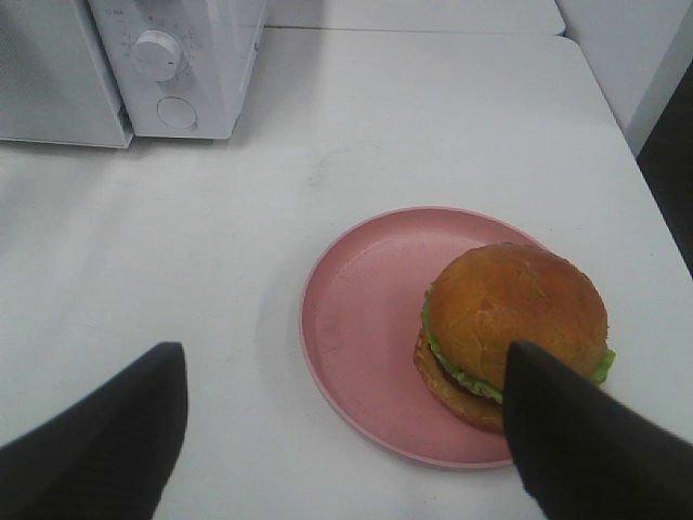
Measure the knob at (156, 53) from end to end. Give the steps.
True size ≈ 3.9 cm
Opposite edges: (145, 75), (168, 34)
Size in the image = sqrt((168 - 145)^2 + (75 - 34)^2) = 47 px
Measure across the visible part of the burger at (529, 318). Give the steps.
True size ≈ 12.2 cm
Opposite edges: (420, 373), (593, 287)
Size in the image = sqrt((593 - 420)^2 + (373 - 287)^2) = 193 px
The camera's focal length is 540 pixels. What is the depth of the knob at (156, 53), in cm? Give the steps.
Depth = focal length * true size / size in the image = 540 * 3.9 / 47 = 44.8 cm
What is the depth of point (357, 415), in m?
0.36
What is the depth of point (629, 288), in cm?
43.6
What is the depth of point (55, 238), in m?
0.46
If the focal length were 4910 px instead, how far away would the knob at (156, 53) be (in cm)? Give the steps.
Depth = focal length * true size / size in the image = 4910 * 3.9 / 47 = 407.4 cm
